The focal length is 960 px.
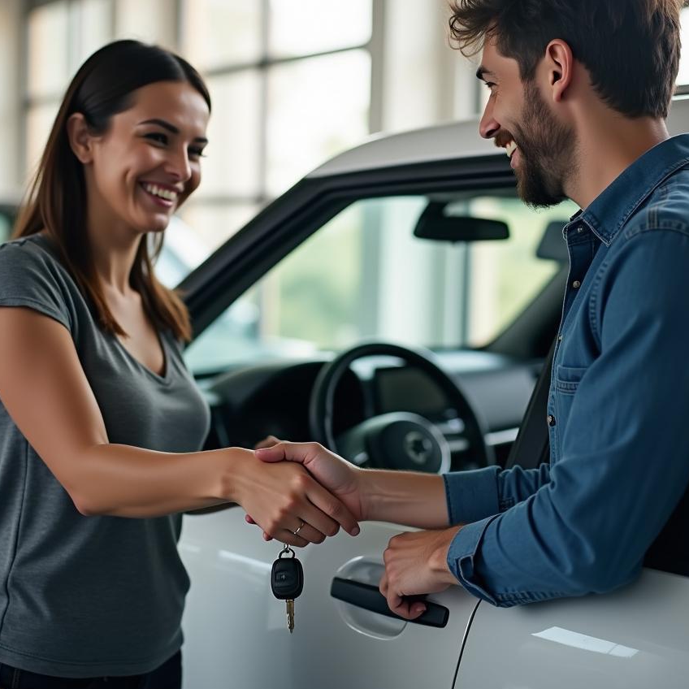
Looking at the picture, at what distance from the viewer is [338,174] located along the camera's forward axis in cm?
159

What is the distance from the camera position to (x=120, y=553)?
1.35 metres

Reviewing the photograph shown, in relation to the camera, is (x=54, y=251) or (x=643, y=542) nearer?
(x=643, y=542)

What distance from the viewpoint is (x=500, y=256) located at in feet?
24.0

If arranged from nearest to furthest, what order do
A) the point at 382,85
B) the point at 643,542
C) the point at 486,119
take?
1. the point at 643,542
2. the point at 486,119
3. the point at 382,85

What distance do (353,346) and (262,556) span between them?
791mm

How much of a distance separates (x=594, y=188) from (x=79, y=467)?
710mm

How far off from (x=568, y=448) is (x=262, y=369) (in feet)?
3.89

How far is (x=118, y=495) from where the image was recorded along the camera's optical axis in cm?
119

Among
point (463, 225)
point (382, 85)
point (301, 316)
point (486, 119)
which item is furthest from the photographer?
point (301, 316)

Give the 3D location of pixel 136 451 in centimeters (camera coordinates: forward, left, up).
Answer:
(121, 26, -14)

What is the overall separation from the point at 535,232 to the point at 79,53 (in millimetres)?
6304

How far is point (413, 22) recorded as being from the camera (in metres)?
6.53

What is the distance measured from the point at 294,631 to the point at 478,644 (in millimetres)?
326

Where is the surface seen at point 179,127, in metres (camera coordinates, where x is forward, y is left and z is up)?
(1.59, 0.28, 0.36)

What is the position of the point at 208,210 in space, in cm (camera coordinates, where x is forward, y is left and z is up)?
(925, 132, 130)

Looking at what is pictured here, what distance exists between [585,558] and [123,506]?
0.58 meters

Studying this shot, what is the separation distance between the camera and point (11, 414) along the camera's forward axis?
48.4 inches

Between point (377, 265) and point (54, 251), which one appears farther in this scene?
point (377, 265)

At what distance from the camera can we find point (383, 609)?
4.02ft

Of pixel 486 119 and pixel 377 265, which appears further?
pixel 377 265

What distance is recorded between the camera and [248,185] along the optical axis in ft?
28.9

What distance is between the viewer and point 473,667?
3.68ft
